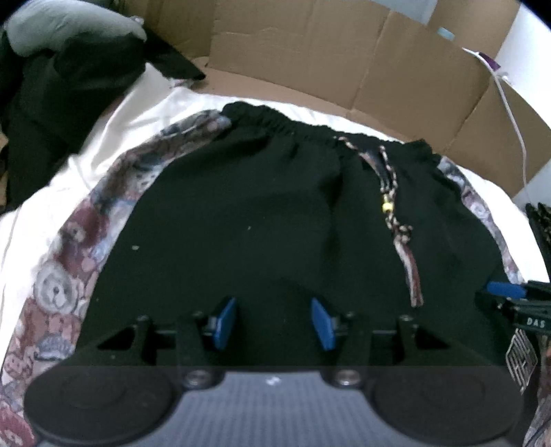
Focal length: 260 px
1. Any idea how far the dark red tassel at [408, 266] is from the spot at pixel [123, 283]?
0.197 m
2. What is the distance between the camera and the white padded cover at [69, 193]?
0.171 m
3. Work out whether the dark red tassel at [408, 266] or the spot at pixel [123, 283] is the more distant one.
the dark red tassel at [408, 266]
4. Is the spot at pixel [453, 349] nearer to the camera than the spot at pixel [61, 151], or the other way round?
the spot at pixel [453, 349]
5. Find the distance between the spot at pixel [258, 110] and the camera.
0.239 m
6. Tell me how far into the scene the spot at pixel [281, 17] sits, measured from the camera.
0.296 m
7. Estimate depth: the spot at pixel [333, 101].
0.387 m
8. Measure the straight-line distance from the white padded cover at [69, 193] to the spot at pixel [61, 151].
0.050 m
